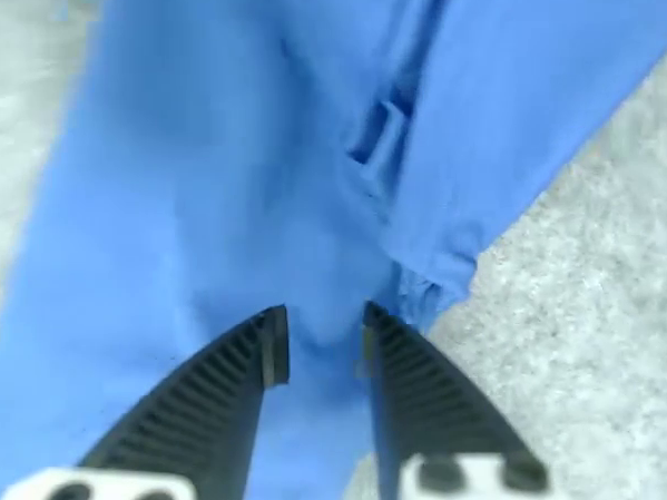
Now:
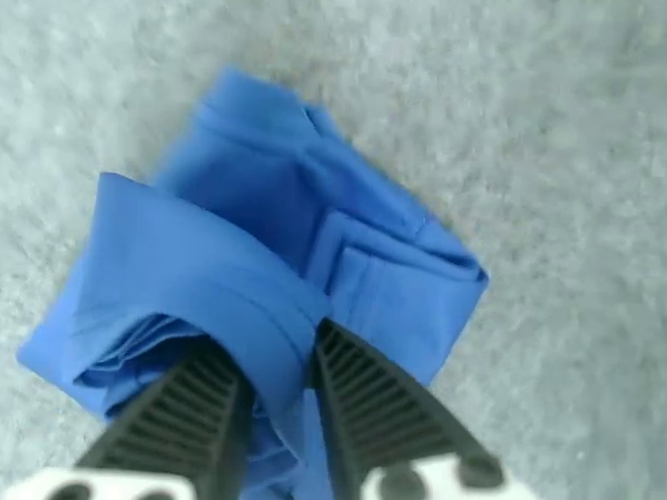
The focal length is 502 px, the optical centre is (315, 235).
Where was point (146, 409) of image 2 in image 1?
on the gripper
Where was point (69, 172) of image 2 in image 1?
out of view
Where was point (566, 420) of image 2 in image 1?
out of view
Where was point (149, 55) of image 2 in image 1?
out of view
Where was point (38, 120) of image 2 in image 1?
out of view
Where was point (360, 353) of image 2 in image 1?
on the gripper
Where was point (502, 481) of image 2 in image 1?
on the gripper
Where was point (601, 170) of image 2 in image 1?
out of view
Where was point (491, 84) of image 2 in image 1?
out of view
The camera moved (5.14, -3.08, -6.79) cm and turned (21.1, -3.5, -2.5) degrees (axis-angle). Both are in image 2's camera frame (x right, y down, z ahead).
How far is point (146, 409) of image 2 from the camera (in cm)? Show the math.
Same point in image 1: it moves with the camera, so can't triangulate
Depth ≈ 9.2 cm
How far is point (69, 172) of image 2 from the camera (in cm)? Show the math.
Same point in image 1: out of view, so can't triangulate
Depth ≈ 24.7 cm
